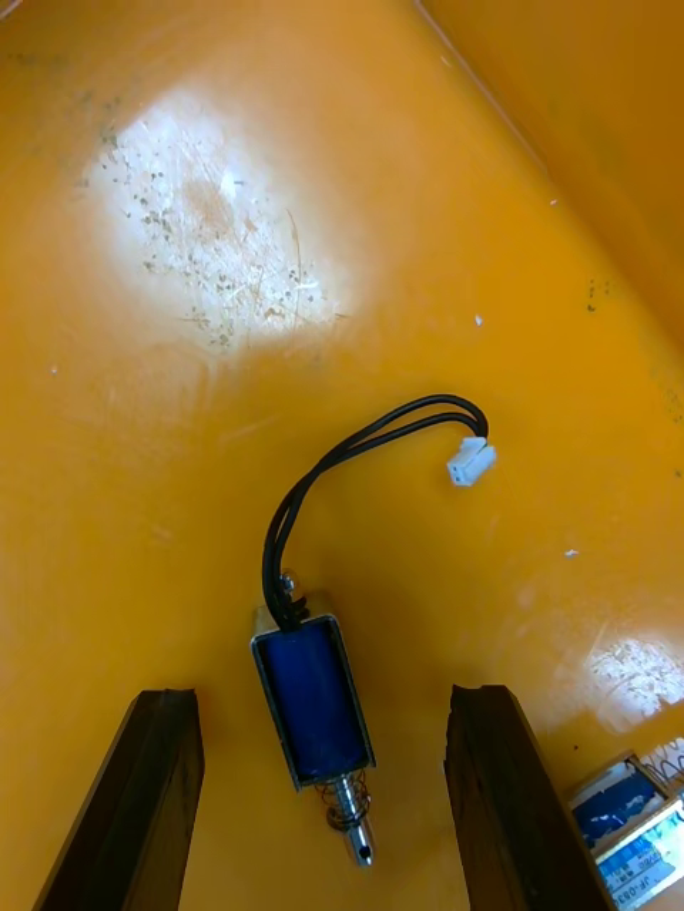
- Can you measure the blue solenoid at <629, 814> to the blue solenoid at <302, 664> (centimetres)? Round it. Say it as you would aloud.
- seven centimetres
